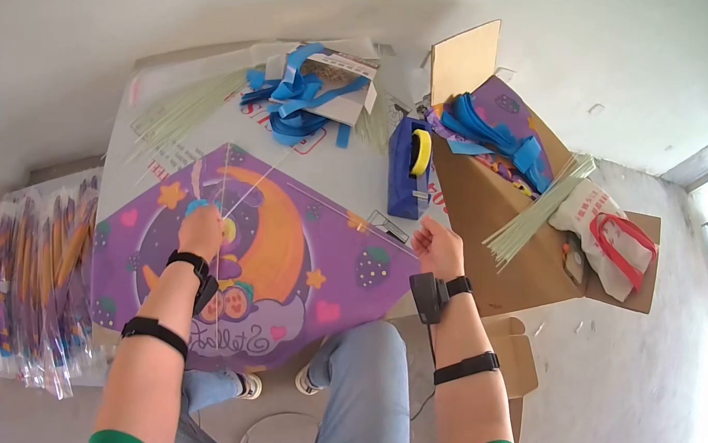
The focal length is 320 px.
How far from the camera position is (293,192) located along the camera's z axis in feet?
2.083

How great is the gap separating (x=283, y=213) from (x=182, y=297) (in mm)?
293

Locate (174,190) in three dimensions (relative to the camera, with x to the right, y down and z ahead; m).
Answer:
(-0.368, -0.073, 0.581)

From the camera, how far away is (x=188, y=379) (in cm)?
55.3

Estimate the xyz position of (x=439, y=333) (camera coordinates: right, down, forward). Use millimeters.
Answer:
(120, 152, 413)

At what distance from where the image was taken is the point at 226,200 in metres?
0.598

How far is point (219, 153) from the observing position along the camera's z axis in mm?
627

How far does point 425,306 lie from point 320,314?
0.225 meters

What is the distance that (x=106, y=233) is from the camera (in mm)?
511

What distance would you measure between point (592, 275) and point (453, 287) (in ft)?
1.924

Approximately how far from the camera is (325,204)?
644 millimetres

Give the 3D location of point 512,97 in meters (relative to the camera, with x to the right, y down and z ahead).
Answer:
(0.495, -0.397, 0.858)

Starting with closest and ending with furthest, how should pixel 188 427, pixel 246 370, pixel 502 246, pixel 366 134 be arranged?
pixel 188 427 → pixel 246 370 → pixel 502 246 → pixel 366 134

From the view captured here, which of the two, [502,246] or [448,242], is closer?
[448,242]

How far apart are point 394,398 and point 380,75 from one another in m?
0.782

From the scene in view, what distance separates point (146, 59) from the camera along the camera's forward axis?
2.249ft

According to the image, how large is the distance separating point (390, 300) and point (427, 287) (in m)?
0.205

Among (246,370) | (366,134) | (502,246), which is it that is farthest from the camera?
(366,134)

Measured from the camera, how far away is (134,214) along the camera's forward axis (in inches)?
21.24

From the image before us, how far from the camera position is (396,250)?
63.9cm

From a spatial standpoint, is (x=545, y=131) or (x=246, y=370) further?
(x=545, y=131)

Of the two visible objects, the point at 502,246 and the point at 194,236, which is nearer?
the point at 194,236

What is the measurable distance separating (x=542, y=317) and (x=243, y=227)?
48.89 inches
